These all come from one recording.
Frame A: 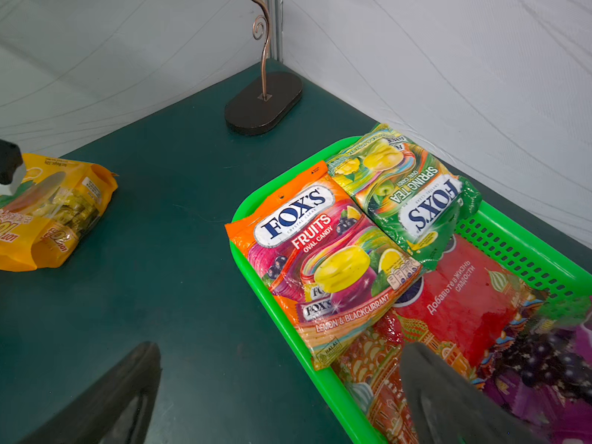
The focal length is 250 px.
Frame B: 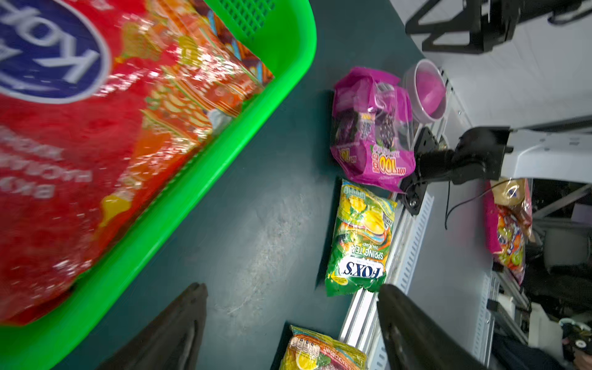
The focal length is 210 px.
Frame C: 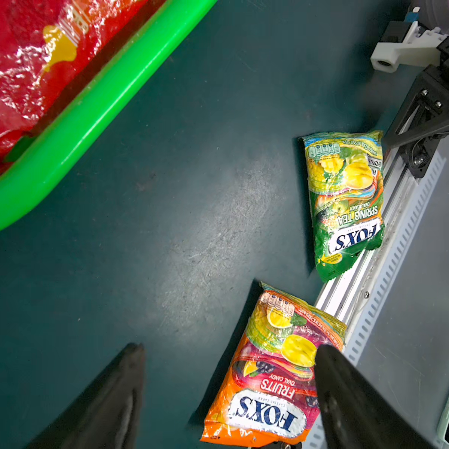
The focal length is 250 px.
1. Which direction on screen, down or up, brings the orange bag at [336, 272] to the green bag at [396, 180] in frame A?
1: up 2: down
1: up
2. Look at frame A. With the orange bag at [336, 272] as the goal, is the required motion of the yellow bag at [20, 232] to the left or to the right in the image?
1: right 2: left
1: right
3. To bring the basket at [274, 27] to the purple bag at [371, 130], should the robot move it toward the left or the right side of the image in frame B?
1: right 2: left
1: right
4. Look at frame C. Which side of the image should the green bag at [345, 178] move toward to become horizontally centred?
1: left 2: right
1: left
